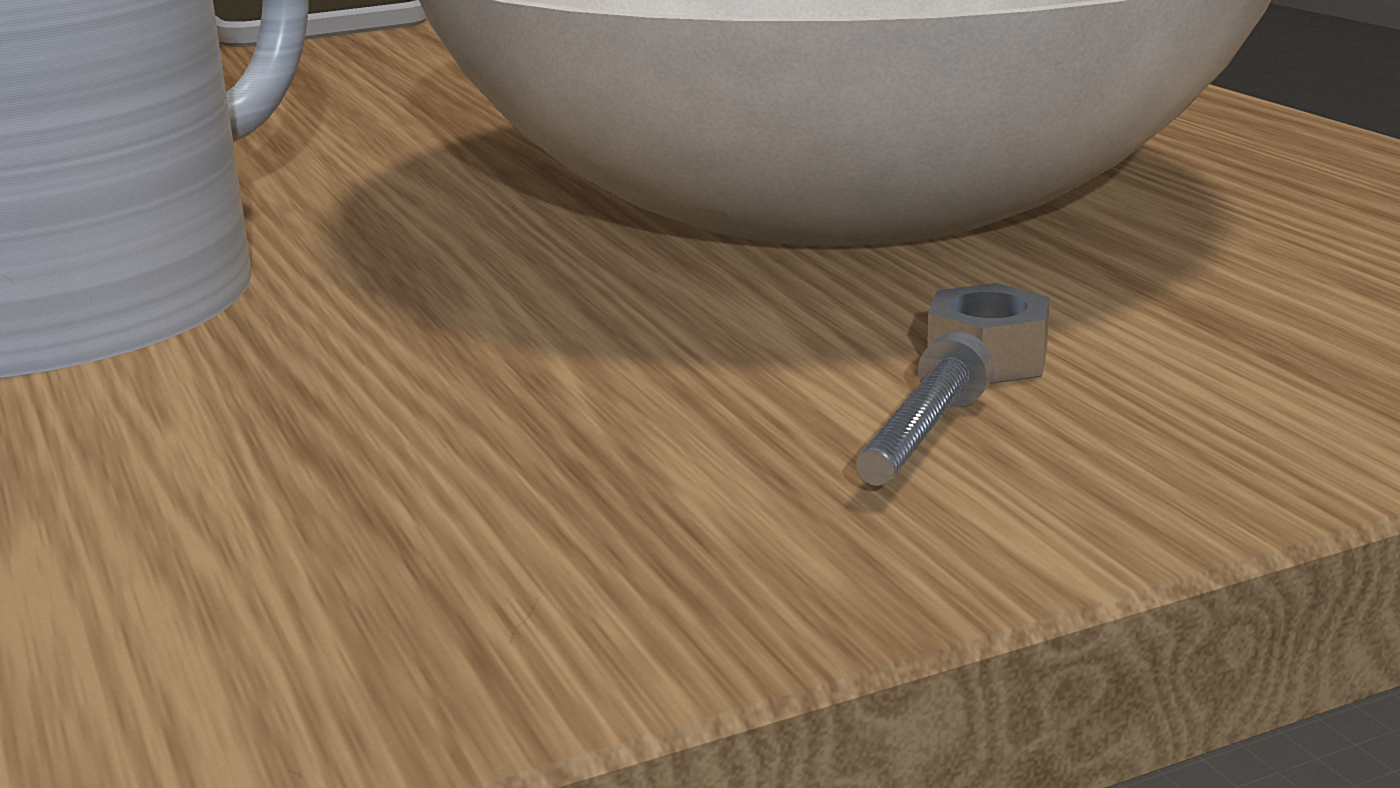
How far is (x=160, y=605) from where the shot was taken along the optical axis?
8.86 inches

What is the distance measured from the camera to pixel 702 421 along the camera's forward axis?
10.76 inches

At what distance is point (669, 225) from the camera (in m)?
0.368

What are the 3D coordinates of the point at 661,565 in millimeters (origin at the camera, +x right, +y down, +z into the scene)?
(-5, 23, 231)

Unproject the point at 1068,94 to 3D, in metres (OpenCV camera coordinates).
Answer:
(0.065, -0.053, 0.301)

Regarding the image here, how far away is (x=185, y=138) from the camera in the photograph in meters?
0.311

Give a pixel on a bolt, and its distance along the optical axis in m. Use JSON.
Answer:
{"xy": [940, 389], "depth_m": 0.262}

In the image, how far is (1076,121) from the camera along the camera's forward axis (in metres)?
0.308

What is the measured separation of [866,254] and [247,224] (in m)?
0.138

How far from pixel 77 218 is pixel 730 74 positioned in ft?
0.379

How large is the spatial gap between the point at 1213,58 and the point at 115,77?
0.655ft

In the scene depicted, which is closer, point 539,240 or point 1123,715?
point 1123,715

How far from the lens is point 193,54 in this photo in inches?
12.24

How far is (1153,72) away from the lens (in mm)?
308

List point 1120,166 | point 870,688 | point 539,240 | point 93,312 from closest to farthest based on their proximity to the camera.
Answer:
point 870,688, point 93,312, point 539,240, point 1120,166

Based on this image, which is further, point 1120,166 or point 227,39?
point 227,39

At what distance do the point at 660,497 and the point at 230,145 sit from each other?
0.441ft

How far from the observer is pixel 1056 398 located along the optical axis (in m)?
0.277
